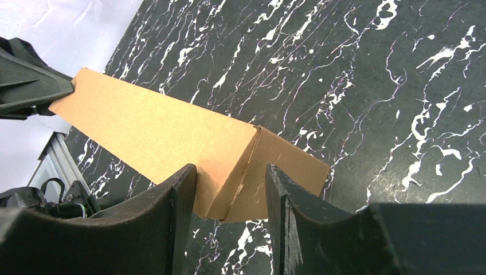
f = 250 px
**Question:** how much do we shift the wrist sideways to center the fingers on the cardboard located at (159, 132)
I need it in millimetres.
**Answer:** Left by 53 millimetres.

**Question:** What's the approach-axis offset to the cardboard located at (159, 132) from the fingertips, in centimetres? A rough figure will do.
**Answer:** Roughly 4 centimetres.

